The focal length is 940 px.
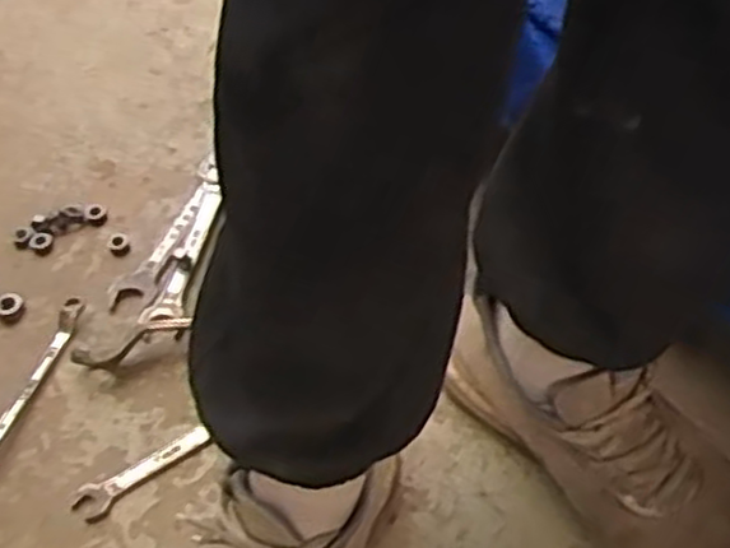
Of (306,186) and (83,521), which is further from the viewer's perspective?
(83,521)

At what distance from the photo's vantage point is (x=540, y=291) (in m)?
0.589

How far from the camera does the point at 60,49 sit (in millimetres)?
1059

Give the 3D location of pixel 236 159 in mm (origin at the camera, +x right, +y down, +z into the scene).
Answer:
(-61, -54, 446)

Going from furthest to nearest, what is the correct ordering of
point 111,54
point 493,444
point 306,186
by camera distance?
point 111,54
point 493,444
point 306,186

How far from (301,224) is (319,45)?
9.3 centimetres

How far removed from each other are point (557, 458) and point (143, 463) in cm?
31.8

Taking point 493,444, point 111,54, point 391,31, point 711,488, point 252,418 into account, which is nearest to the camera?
point 391,31

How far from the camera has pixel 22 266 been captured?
865 millimetres

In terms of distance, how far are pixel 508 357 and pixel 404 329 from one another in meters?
0.184

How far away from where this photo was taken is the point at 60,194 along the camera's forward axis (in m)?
0.920

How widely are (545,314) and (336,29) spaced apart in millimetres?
285

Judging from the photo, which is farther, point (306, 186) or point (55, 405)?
point (55, 405)

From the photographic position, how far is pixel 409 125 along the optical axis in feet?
1.306

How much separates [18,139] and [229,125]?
24.06 inches

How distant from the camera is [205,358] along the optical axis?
21.72 inches

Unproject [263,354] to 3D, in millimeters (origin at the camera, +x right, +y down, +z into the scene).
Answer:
(-57, 45, 526)

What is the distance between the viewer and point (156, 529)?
706 mm

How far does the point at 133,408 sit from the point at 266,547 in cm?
25.8

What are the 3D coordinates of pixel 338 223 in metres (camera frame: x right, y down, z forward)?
(-0.012, -0.023, 0.437)

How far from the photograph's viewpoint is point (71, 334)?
32.07 inches

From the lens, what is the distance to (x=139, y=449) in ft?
2.439

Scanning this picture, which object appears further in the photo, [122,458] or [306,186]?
[122,458]
